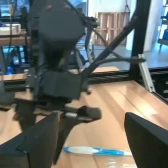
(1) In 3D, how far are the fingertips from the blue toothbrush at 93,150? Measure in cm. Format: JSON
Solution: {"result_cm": 23}
